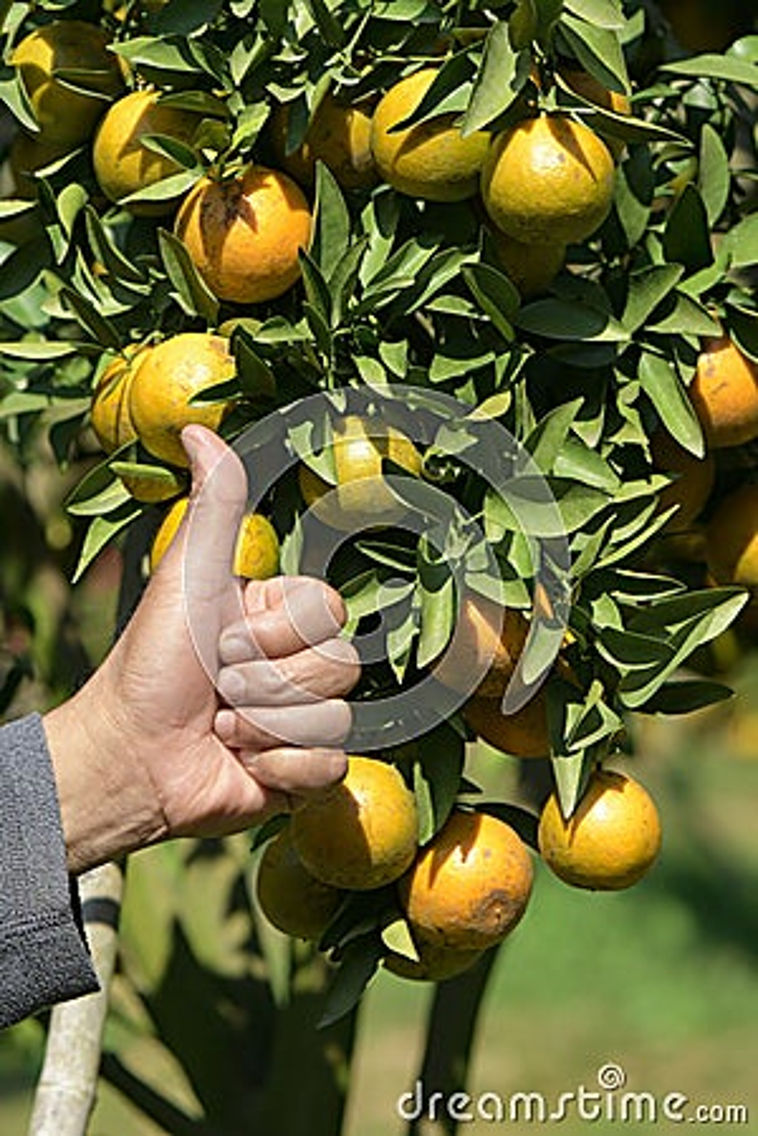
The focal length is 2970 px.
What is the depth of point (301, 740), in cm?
110.9
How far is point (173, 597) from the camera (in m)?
1.113
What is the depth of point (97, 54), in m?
1.223
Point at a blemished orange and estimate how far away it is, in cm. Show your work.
Location: (468, 884)
Edge pixels: (428, 942), (504, 824)
Apparent size = sqrt((504 - 428)^2 + (942 - 824)^2) = 140 px
Physical size: about 5.5 cm
Depth = focal length * physical size / apparent size = 2970 * 5.5 / 140 = 116.7 cm
